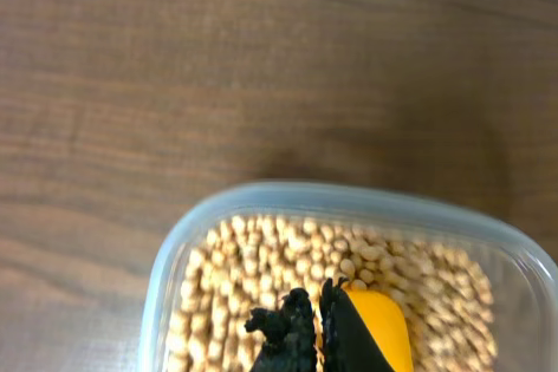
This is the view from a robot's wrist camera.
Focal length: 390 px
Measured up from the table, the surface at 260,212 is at 63 mm.
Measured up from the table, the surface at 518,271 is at 60 mm.
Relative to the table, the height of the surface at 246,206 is 67 mm.
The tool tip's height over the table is 120 mm.
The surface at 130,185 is 0 mm above the table.
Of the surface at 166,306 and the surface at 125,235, the surface at 166,306 is higher.
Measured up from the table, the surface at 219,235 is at 64 mm.
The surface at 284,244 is 57 mm above the table.
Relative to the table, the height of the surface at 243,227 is 62 mm.
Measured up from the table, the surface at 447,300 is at 47 mm.
